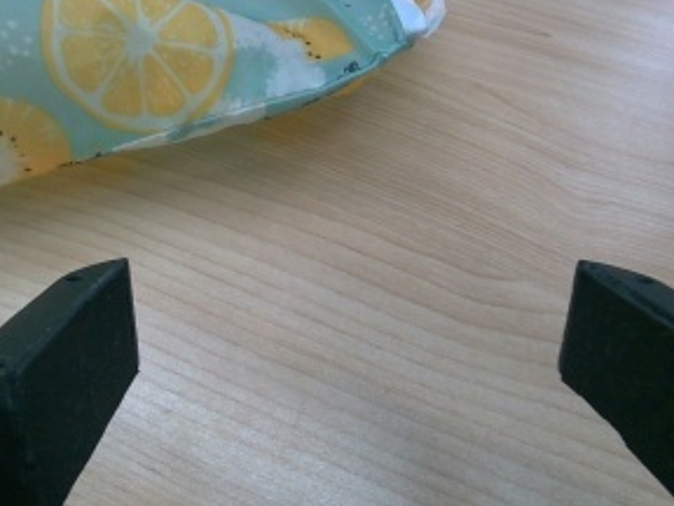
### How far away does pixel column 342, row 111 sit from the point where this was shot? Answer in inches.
8.1in

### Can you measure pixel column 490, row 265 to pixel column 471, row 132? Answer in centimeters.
6.5cm

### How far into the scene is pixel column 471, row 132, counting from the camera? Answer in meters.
0.209m

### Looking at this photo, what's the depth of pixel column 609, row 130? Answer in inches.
8.6in

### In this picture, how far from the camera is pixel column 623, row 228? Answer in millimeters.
188mm

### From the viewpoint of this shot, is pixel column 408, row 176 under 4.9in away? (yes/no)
no

